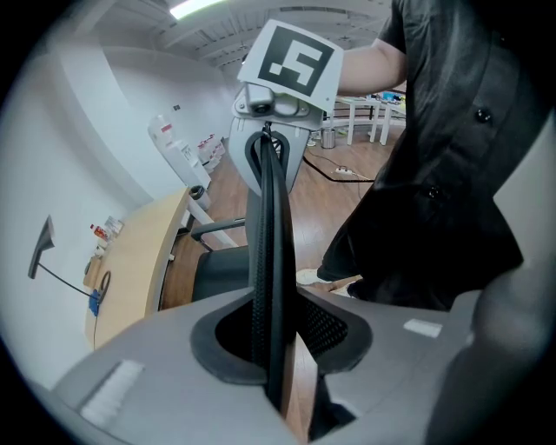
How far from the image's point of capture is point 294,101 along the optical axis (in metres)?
0.100

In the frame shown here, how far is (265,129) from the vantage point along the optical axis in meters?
0.129

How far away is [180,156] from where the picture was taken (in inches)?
57.04

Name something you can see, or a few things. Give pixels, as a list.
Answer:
- mesh backrest [254, 224]

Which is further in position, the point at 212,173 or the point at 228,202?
the point at 212,173

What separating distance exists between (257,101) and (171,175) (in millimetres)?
1860

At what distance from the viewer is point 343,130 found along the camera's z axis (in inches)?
85.88

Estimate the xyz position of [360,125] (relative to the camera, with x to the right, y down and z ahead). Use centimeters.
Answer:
(190.9, -218.3, 226.0)

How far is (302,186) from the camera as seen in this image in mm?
1513

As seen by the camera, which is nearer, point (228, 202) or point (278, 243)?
point (278, 243)

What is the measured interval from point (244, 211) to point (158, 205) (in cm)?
94.2

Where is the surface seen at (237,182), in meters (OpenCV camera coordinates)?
(-0.608, -0.598, 1.898)

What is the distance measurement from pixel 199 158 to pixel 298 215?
7.600 ft

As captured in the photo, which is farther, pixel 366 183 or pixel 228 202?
pixel 228 202

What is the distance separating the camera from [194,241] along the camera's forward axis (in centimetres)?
140.9

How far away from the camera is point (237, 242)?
50.08 inches

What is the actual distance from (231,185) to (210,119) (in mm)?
2835

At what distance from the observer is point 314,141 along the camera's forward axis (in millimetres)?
2036
